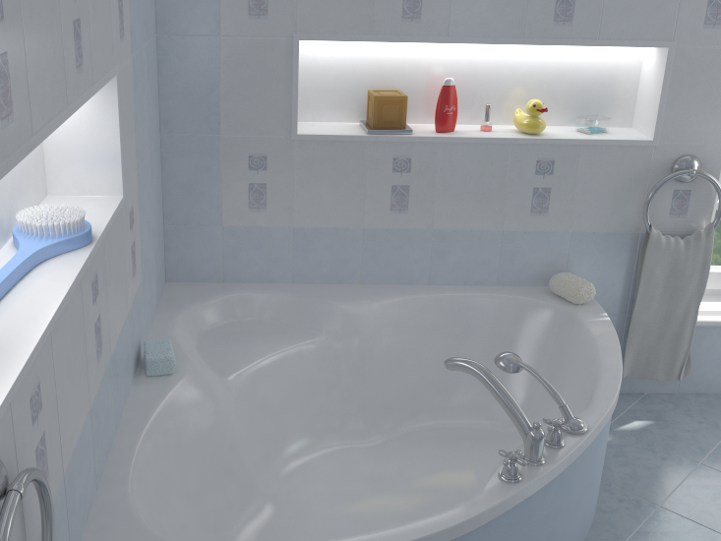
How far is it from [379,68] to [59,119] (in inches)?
68.1

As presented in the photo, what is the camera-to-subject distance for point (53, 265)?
179 centimetres

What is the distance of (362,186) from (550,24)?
83cm

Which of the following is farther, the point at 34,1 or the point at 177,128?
the point at 177,128

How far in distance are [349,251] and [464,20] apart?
893mm

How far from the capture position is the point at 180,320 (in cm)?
290

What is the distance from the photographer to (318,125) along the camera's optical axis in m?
3.14

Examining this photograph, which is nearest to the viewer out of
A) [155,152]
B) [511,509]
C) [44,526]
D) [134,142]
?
[44,526]

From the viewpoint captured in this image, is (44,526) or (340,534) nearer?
(44,526)

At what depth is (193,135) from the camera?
2.97 metres

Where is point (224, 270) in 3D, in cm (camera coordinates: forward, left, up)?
(316, 50, 0)

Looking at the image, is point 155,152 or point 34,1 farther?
point 155,152

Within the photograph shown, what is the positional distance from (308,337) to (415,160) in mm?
724

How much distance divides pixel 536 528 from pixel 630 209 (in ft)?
4.59

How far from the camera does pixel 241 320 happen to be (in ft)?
10.1

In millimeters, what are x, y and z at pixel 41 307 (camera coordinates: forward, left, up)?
(1591, 593, -69)

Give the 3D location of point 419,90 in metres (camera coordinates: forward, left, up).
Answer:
(3.17, -0.21, 0.65)

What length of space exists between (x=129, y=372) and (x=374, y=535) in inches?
35.0

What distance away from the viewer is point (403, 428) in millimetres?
3092

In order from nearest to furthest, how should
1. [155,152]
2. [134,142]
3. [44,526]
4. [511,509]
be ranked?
[44,526] < [511,509] < [134,142] < [155,152]

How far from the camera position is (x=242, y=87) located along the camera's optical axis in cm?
292

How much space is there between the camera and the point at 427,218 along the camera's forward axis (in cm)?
316

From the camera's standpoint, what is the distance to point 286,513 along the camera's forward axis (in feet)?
8.64
